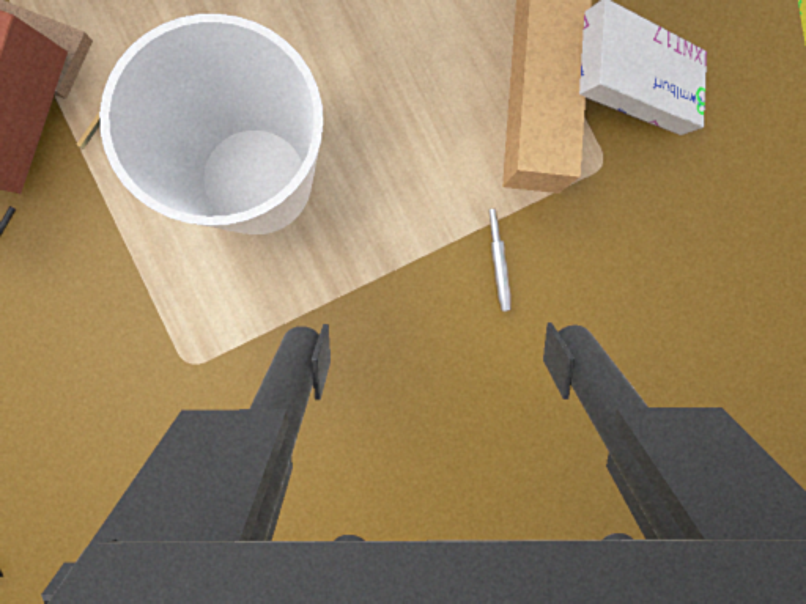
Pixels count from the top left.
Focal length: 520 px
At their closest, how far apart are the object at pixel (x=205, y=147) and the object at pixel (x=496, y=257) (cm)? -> Approximately 9.1 cm.
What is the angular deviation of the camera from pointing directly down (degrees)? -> Approximately 6 deg.
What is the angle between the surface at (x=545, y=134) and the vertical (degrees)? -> Approximately 90 deg.
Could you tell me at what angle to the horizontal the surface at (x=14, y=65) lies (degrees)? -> Approximately 90 deg.
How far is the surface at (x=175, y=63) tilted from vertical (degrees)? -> Approximately 10 deg.
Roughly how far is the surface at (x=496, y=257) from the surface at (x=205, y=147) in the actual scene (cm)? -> Approximately 15.5 cm.
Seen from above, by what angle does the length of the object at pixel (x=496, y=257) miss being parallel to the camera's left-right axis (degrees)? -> Approximately 83 deg.
